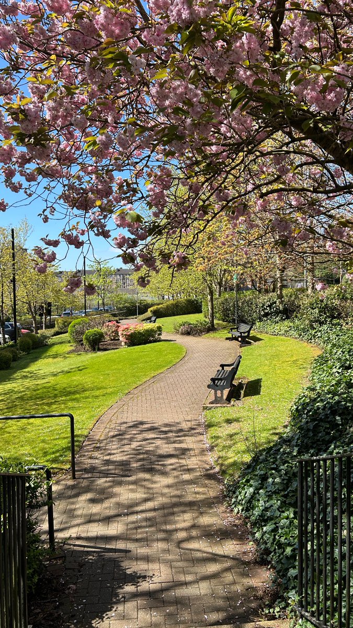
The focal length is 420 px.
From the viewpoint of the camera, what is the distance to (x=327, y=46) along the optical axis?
4.09 meters

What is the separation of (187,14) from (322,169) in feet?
11.2

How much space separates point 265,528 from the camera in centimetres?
400

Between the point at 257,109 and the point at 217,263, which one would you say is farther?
the point at 217,263

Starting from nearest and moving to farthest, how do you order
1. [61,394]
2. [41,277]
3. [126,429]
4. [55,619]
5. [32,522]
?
[55,619]
[32,522]
[126,429]
[61,394]
[41,277]

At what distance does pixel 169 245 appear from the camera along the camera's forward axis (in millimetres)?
6008

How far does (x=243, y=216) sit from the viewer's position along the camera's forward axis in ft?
19.3

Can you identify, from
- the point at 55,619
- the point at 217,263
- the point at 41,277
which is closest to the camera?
the point at 55,619

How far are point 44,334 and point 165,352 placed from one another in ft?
62.3

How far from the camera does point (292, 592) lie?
10.6 feet

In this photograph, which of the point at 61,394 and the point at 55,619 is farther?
the point at 61,394

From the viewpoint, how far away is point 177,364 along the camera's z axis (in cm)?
1591

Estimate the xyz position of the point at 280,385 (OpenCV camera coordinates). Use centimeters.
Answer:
(256, 178, 1048)

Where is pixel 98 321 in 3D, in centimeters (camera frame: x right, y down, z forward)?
(-496, 45, 2694)

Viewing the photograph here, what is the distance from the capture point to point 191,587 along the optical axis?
365 cm

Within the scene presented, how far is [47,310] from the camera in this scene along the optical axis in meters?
40.3

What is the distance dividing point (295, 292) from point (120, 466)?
1759 centimetres

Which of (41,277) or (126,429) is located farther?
(41,277)

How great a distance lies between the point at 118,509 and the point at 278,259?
26.7 ft

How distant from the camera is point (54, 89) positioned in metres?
3.35

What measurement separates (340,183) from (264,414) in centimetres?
483

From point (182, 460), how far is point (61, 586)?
3138mm

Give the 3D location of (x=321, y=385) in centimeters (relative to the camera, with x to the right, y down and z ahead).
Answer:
(283, 140, 827)
